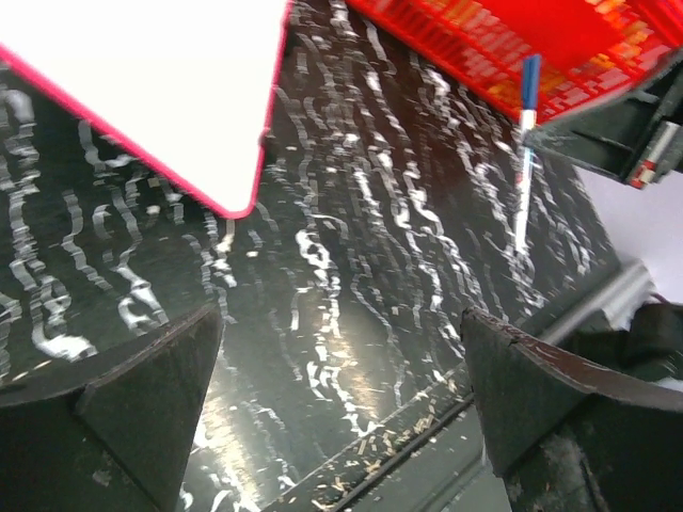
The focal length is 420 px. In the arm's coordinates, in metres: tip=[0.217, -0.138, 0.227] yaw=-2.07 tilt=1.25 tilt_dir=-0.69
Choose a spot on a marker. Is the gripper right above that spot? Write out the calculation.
Marker: at (531, 63)
Where the gripper would land: (200, 361)
Offset right in the picture ≈ 0.193 m
Offset up in the picture ≈ 0.234 m
Picture right, in the arm's axes = (cos(yaw), sin(yaw)) = (cos(-2.07), sin(-2.07)) = (-0.479, -0.878)
Picture up, in the arm's axes = (-sin(yaw), cos(yaw)) = (0.878, -0.479)
Move = offset right * picture right + offset up * picture up = 0.193 * (-0.479, -0.878) + 0.234 * (0.878, -0.479) = (0.113, -0.282) m
Target = tip + move = (0.217, -0.138) + (0.113, -0.282) = (0.330, -0.420) m
Distance to move = sqrt(0.113^2 + (-0.282)^2) = 0.304 m
Lined up (within 0.02 m)? 0.304 >= 0.02, so no
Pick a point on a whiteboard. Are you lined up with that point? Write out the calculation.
Whiteboard: at (172, 79)
Where the gripper would land: (200, 361)
Offset right in the picture ≈ -0.061 m
Offset up in the picture ≈ 0.181 m
Picture right, in the arm's axes = (cos(yaw), sin(yaw)) = (cos(-2.07), sin(-2.07)) = (-0.479, -0.878)
Picture up, in the arm's axes = (-sin(yaw), cos(yaw)) = (0.878, -0.479)
Move = offset right * picture right + offset up * picture up = -0.061 * (-0.479, -0.878) + 0.181 * (0.878, -0.479) = (0.188, -0.033) m
Target = tip + move = (0.217, -0.138) + (0.188, -0.033) = (0.405, -0.171) m
Distance to move = sqrt(0.188^2 + (-0.033)^2) = 0.191 m
Lined up (within 0.02 m)? 0.191 >= 0.02, so no
